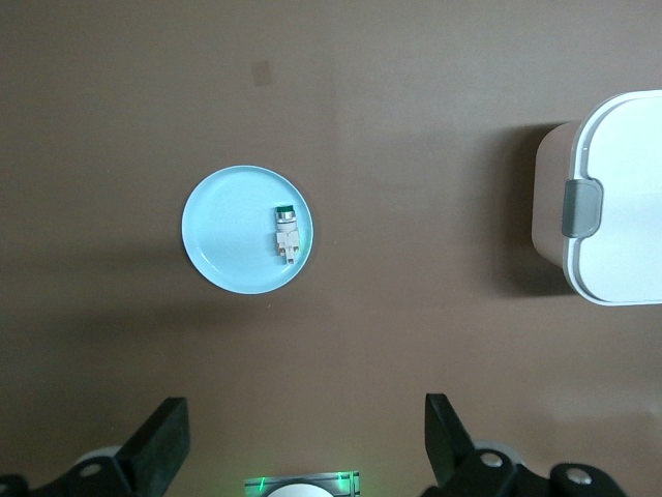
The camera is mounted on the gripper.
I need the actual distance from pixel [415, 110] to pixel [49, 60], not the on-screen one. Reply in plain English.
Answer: My estimate is 49.2 cm.
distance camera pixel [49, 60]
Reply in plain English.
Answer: Close to 52.3 cm.
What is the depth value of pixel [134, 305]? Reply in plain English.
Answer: The depth is 60.3 cm.
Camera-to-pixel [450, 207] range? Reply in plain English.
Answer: It's 58.7 cm away.
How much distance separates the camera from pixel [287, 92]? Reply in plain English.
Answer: It's roughly 54.3 cm from the lens.
